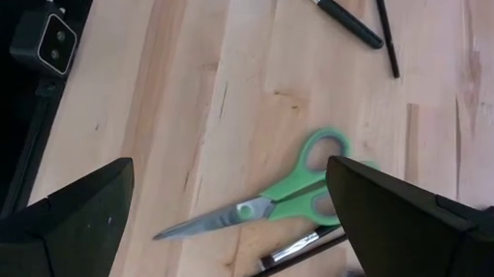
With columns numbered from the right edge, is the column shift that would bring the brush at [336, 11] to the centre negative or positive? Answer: positive
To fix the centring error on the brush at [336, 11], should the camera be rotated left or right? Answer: right
